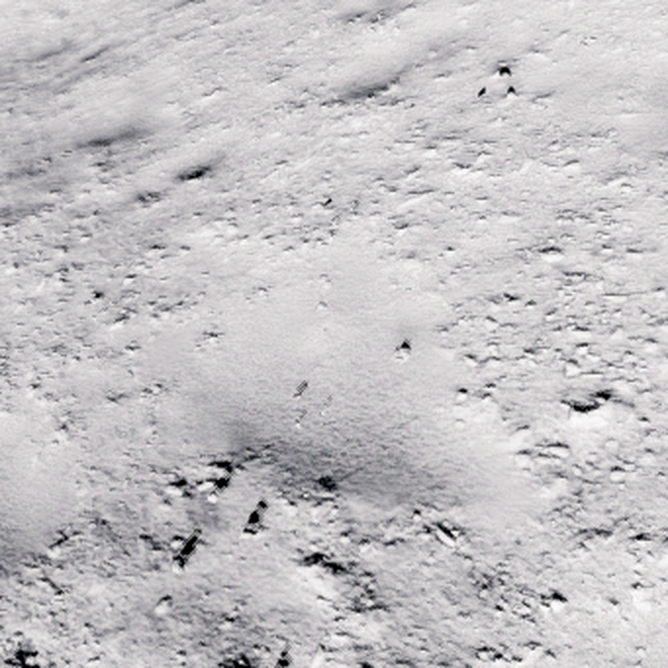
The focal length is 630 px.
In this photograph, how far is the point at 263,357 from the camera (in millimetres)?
3010

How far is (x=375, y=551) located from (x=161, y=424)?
1.15 metres

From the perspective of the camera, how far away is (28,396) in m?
3.07

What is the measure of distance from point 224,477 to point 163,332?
3.54 ft

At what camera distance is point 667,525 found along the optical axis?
2.21 metres

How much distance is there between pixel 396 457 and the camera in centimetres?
246

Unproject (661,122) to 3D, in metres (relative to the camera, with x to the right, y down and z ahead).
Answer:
(1.64, -1.08, 3.50)

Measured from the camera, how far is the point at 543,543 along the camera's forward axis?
2.21m

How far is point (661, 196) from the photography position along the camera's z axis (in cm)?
312

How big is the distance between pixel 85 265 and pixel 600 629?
3369mm

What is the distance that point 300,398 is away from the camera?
2.78m

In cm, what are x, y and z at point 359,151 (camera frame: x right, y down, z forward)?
(14, -117, 409)

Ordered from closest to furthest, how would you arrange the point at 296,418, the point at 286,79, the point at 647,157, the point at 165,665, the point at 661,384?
the point at 165,665 → the point at 661,384 → the point at 296,418 → the point at 647,157 → the point at 286,79

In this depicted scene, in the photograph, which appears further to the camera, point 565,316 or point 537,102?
point 537,102

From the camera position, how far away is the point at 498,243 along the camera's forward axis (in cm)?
316

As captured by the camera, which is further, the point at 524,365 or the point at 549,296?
the point at 549,296

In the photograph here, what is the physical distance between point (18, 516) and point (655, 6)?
473cm

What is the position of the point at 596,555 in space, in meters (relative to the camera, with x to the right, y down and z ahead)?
(0.83, 0.72, 2.18)

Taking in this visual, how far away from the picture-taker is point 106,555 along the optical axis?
7.69 ft

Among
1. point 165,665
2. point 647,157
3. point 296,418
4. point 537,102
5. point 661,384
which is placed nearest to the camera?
point 165,665

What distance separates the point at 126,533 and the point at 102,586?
0.22 metres

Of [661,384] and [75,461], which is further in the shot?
[75,461]

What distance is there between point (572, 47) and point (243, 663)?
13.4 ft
